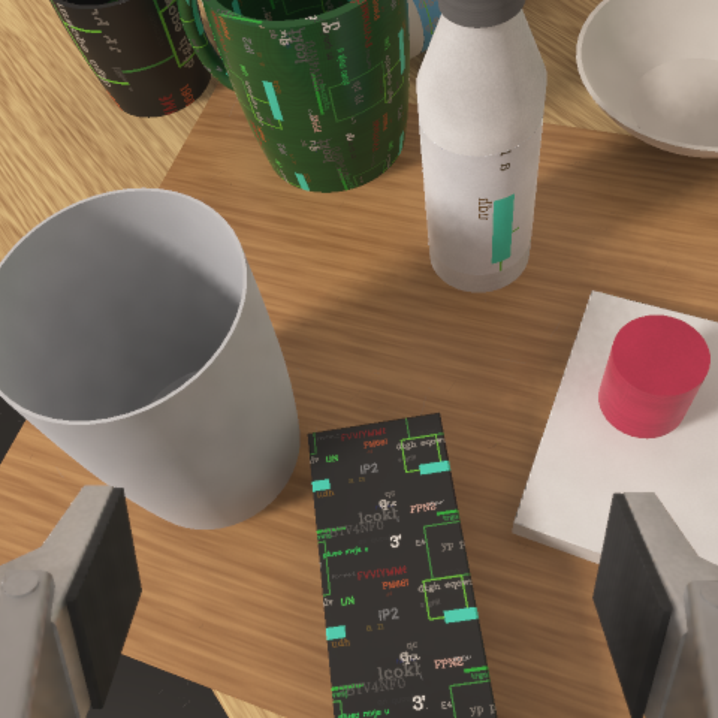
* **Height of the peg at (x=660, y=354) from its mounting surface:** 3.9 cm
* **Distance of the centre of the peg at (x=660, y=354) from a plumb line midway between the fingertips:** 14.7 cm
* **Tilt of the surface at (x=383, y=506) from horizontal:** 0 degrees
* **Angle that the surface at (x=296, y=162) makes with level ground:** 83 degrees
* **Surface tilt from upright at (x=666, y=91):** 90 degrees
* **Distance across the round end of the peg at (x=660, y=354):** 3.5 cm
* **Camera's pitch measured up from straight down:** 30 degrees
